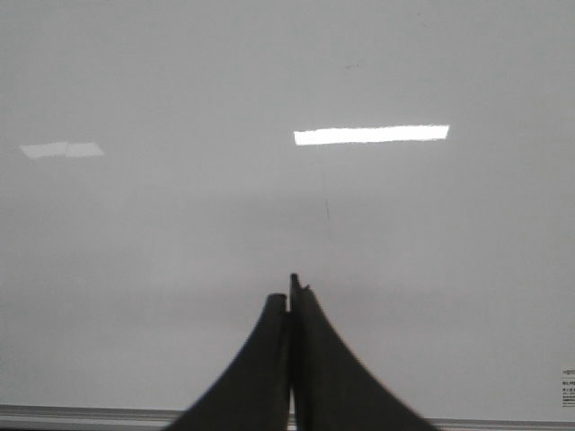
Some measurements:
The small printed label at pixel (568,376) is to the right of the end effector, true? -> yep
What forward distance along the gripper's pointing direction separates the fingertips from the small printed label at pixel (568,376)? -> 14.6 cm
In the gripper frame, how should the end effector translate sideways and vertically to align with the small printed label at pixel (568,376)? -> right 18.9 cm and down 14.4 cm
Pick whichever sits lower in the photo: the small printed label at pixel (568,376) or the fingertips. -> the small printed label at pixel (568,376)
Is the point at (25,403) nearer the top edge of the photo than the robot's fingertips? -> nope
